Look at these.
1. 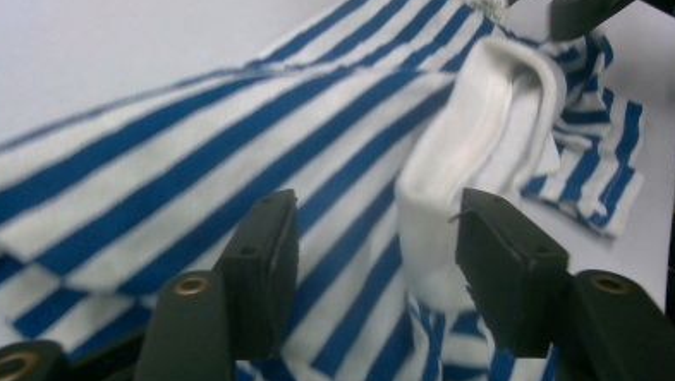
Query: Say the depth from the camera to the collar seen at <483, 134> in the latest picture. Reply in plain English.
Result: It's roughly 16.0 cm from the lens.
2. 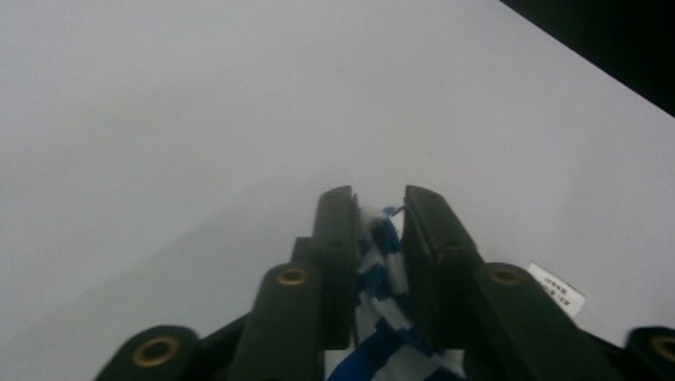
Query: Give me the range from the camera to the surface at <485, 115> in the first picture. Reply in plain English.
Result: 16.5 cm.
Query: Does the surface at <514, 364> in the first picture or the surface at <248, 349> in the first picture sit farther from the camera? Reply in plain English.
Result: I'd go with the surface at <514, 364> in the first picture.
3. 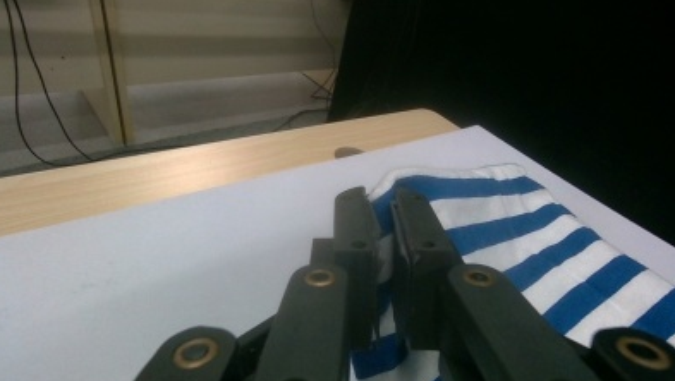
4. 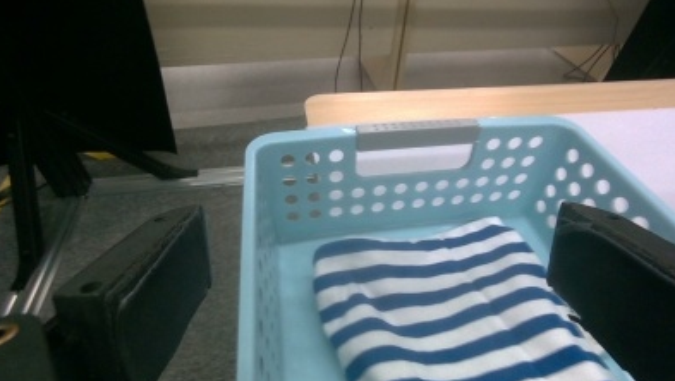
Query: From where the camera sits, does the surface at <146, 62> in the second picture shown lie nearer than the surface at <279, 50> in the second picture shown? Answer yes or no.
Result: yes
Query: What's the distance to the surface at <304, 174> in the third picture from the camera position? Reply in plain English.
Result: Maybe 40.1 cm.
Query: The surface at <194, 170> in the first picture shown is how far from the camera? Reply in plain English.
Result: Roughly 11.1 cm.
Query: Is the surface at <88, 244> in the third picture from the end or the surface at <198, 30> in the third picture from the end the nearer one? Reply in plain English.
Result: Closer: the surface at <88, 244> in the third picture from the end
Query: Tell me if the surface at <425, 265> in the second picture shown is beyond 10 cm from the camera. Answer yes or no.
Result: no
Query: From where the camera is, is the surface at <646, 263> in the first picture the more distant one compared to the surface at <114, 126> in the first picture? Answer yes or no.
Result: yes
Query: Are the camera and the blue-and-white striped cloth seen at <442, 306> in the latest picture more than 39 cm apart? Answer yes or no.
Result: no
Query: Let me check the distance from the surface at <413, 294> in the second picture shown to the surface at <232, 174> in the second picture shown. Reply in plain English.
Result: It comes to 8.7 cm.
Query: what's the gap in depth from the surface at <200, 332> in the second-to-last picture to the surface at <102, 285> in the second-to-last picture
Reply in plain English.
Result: It's 19.1 cm farther away.
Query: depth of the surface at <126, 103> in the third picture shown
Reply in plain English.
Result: About 133.0 cm from the camera.
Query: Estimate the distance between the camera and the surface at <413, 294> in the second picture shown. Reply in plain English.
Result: It's 8.9 cm away.
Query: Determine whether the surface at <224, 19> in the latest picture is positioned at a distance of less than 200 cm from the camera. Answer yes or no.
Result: yes
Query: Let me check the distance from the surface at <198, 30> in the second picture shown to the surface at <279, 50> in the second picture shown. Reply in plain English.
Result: It's about 4.1 cm.
